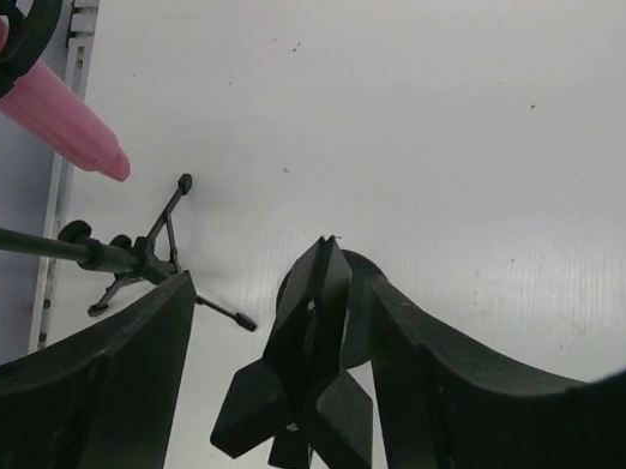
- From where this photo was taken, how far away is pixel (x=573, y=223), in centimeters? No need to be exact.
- About 44 centimeters
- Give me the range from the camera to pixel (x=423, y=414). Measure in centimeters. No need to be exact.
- About 8 centimeters
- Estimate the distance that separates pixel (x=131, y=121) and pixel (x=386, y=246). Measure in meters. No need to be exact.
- About 0.29 meters
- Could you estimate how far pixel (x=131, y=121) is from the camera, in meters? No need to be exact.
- About 0.48 meters
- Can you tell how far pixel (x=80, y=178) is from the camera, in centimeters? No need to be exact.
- About 48 centimeters
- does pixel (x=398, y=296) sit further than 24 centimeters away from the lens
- No
